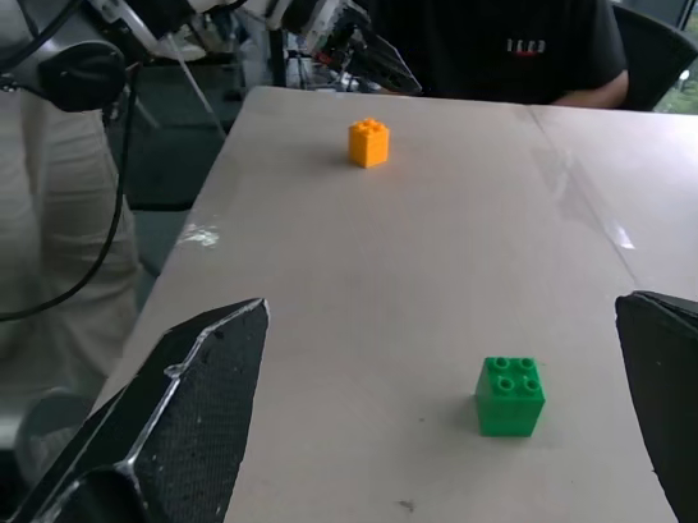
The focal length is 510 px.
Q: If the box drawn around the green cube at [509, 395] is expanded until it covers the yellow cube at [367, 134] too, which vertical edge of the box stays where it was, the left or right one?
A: right
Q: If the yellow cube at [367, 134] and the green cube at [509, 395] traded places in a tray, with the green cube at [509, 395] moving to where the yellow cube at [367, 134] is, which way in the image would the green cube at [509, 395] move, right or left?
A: left
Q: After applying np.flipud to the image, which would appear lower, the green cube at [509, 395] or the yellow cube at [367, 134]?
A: the yellow cube
